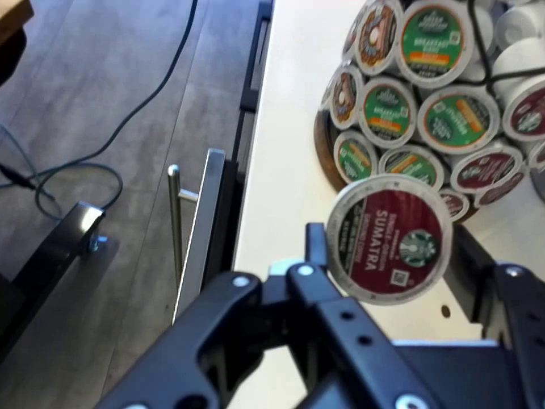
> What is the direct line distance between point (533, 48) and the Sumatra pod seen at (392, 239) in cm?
approximately 14.4cm
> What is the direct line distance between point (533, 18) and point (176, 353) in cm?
approximately 23.1cm
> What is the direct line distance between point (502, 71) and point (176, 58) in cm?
approximately 148.5cm
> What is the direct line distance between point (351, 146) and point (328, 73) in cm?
approximately 15.0cm
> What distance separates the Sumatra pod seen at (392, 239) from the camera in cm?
approximately 15.3cm
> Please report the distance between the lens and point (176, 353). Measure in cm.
approximately 9.2cm
